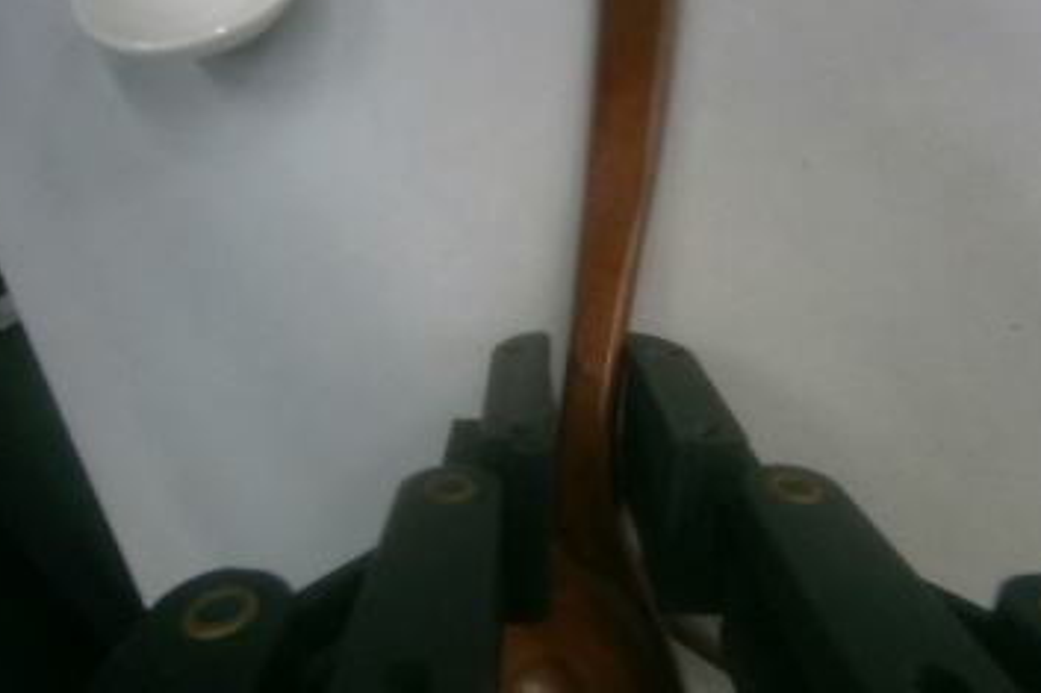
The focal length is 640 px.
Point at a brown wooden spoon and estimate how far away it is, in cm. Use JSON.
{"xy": [597, 650], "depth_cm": 8.4}
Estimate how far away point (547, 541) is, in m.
0.072
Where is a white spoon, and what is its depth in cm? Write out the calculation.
Position in the image: (151, 22)
Edges: (81, 20), (272, 20)
Size in the image = 272 − 81 = 191 px
Actual size ≈ 3.2 cm
Depth = focal length × actual size / size in the image = 640 × 3.2 / 191 = 10.7 cm
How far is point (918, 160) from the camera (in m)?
0.114
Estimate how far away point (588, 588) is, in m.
0.086
